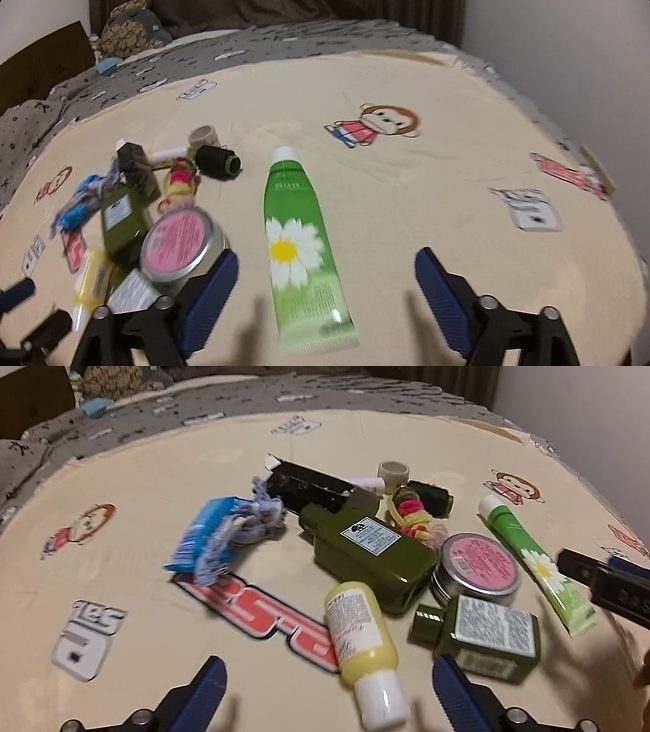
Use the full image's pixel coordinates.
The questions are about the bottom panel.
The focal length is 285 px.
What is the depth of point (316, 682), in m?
0.14
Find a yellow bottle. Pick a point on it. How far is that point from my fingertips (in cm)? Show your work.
Where the fingertips would meet: at (330, 655), depth ≈ 13.1 cm
Yellow bottle: at (361, 640), depth ≈ 13.7 cm
Ahead = object depth − fingertip depth = 13.7 − 13.1 = 0.6 cm
Right of the fingertips ≈ 1.5 cm
Down from the fingertips ≈ -0.6 cm
Straight-line distance = √(ahead² + right² + down²) = √(0.6² + 1.5² + (-0.6)²) = 1.7 cm
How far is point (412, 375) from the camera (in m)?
1.25
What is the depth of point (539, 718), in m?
0.12
